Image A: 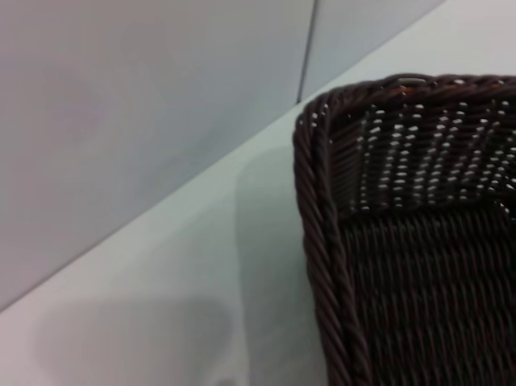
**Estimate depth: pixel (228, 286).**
Around 32.8 cm

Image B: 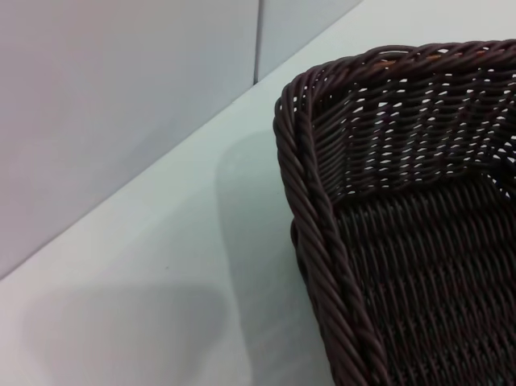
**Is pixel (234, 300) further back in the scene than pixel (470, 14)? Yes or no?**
No

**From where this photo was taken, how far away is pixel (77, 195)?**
Around 29.8 cm

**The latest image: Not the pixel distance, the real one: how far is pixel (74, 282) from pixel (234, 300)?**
Around 9.9 cm

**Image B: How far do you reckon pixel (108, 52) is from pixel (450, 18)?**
Around 32.1 cm

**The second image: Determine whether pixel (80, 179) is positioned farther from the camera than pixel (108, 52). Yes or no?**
Yes

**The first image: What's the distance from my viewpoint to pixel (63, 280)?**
Around 32.3 cm

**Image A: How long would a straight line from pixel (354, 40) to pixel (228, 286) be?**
Around 21.6 cm

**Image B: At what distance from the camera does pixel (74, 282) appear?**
Around 30.5 cm

